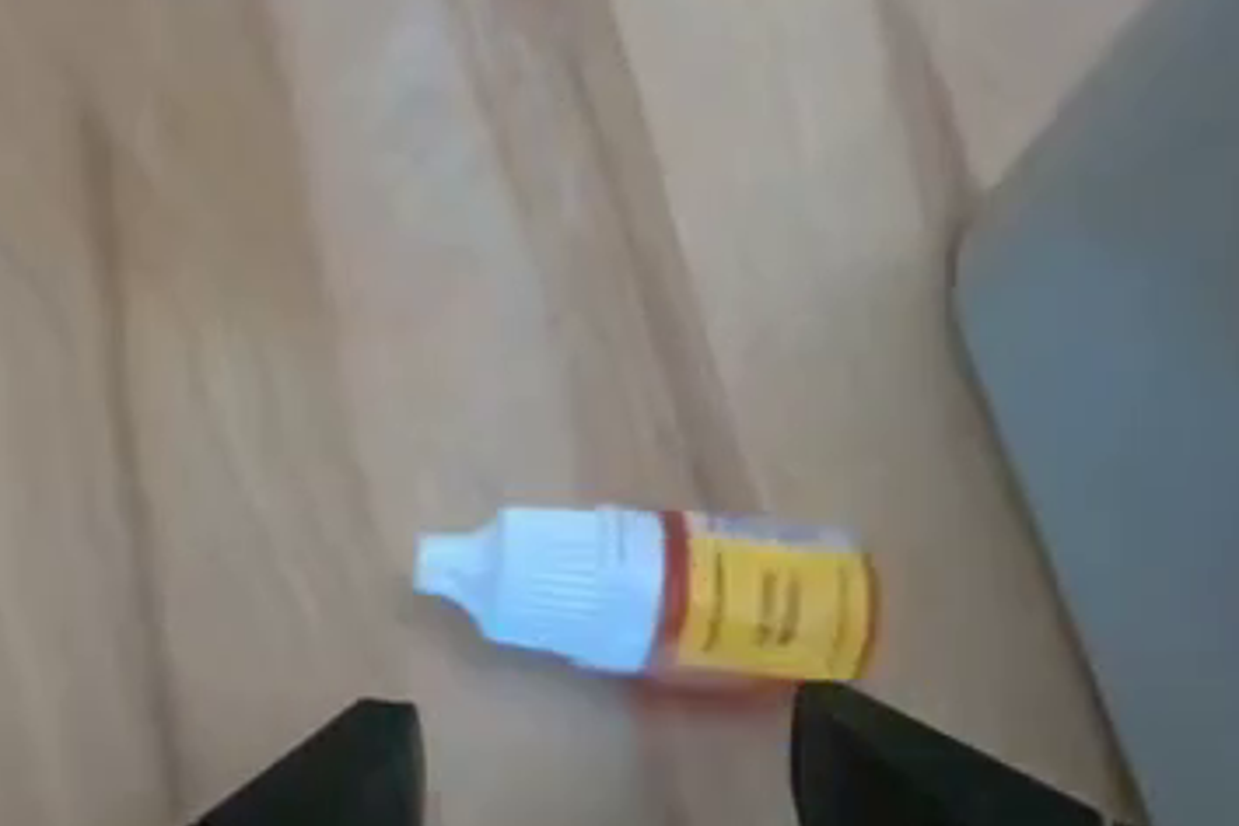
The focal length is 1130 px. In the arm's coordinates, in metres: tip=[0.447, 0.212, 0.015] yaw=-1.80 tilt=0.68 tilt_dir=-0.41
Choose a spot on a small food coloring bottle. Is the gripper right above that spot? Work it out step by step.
Small food coloring bottle: pixel (656, 600)
Going straight down, the gripper lands at: (574, 744)
Offset right in the image: about 0.007 m
Offset up in the image: about 0.013 m
Image right, in the arm's axes = (cos(yaw), sin(yaw)) = (cos(-1.80), sin(-1.80)) = (-0.227, -0.974)
Image up, in the arm's axes = (-sin(yaw), cos(yaw)) = (0.974, -0.227)
Move = offset right * image right + offset up * image up = 0.007 * (-0.227, -0.974) + 0.013 * (0.974, -0.227) = (0.011, -0.010) m
New position = tip + move = (0.447, 0.212) + (0.011, -0.010) = (0.458, 0.202) m
Distance to move = sqrt(0.011^2 + (-0.010)^2) = 0.015 m
Lined up (within 0.02 m)? 0.015 < 0.02, so yes
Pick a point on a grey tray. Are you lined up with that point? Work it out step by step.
Grey tray: pixel (1233, 355)
Going straight down, the gripper lands at: (574, 744)
Offset right in the image: about 0.055 m
Offset up in the image: about 0.031 m
Image right, in the arm's axes = (cos(yaw), sin(yaw)) = (cos(-1.80), sin(-1.80)) = (-0.227, -0.974)
Image up, in the arm's axes = (-sin(yaw), cos(yaw)) = (0.974, -0.227)
Move = offset right * image right + offset up * image up = 0.055 * (-0.227, -0.974) + 0.031 * (0.974, -0.227) = (0.018, -0.061) m
New position = tip + move = (0.447, 0.212) + (0.018, -0.061) = (0.465, 0.151) m
Distance to move = sqrt(0.018^2 + (-0.061)^2) = 0.064 m
Lined up (within 0.02 m)? 0.064 >= 0.02, so no
